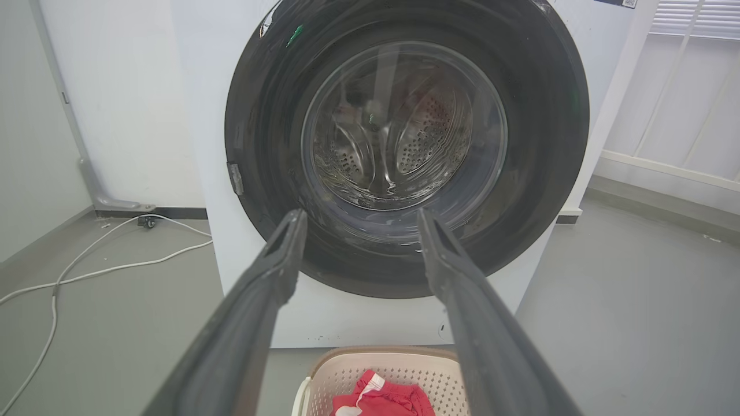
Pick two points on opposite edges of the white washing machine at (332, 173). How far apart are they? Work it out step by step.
Real span ≈ 55.0 cm
Opposite edges: (200, 173), (577, 173)
Span in the image = 577 - 200 = 377 px
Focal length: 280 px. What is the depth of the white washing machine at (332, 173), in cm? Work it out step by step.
Depth = focal length * real span / span in the image = 280 * 55.0 / 377 = 40.8 cm
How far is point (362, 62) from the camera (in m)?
0.377
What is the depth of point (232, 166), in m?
0.388
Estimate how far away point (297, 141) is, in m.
0.418
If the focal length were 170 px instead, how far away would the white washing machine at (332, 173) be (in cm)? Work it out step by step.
Depth = focal length * real span / span in the image = 170 * 55.0 / 377 = 24.8 cm
